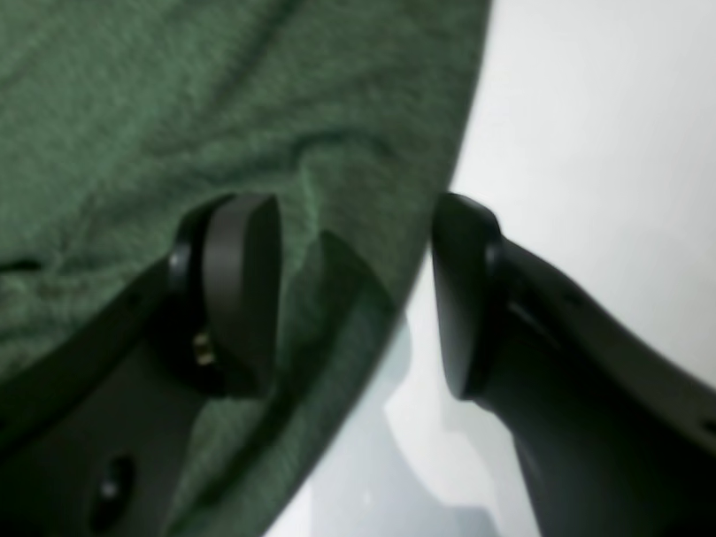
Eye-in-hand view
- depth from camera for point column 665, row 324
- ~0.105 m
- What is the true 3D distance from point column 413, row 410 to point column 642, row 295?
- ~0.062 m
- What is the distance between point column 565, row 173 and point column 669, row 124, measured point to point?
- ~0.025 m
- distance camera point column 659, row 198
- ~0.108 m
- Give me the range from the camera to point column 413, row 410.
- ~0.127 m
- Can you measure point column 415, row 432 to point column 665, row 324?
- ~0.065 m
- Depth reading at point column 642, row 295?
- ~0.108 m
